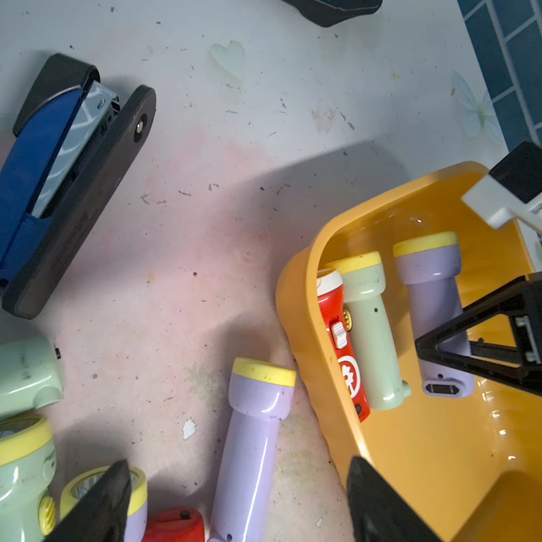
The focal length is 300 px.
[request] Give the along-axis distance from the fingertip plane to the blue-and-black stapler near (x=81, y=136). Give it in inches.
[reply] Roughly 6 inches ahead of the tips.
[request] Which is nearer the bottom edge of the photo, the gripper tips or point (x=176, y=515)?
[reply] Point (x=176, y=515) is nearer the bottom of the photo than the gripper tips.
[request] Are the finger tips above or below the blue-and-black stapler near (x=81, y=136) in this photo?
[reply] The finger tips appear below the blue-and-black stapler near (x=81, y=136) in the photo.
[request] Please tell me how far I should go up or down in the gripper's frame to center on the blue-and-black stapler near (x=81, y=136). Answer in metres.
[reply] You'd move 0.08 metres up.
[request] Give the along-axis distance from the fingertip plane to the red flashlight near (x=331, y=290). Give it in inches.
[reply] Roughly 5 inches ahead of the tips.
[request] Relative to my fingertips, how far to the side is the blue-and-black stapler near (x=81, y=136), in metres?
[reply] 0.10 metres left or so.
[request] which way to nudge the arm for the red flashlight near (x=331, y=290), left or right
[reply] Right, judging by the image.
